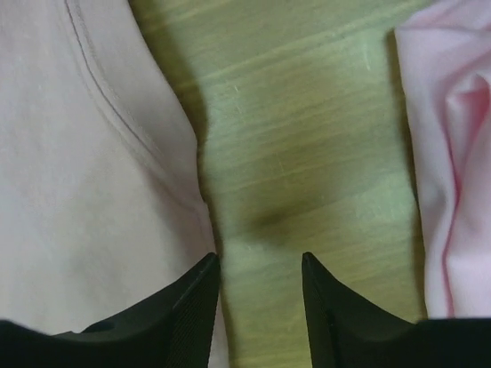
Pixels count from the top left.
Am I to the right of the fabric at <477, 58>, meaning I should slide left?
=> Nope
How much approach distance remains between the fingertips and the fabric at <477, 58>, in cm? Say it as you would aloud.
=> Four centimetres
